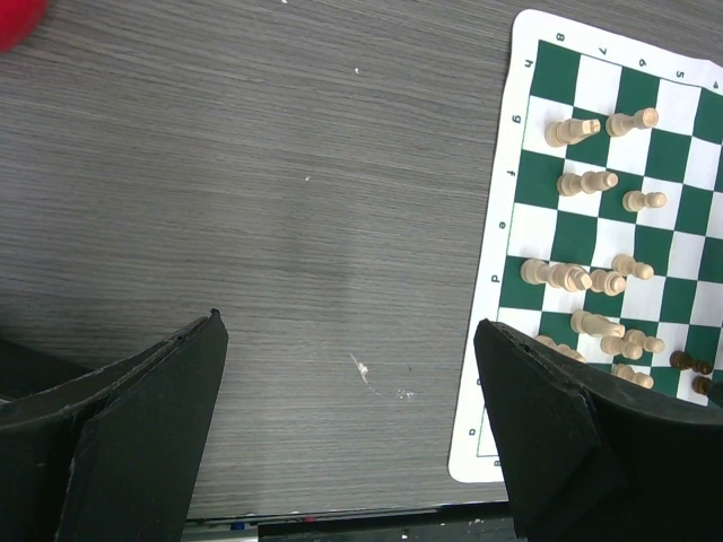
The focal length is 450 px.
* **forward reach from the jaw tips to the dark brown pawn at [702, 384]:** 8 cm
* **side offset from the jaws to the board at [573, 70]:** right by 15 cm
* **sideways move to the dark brown pawn at [702, 384]:** right by 29 cm
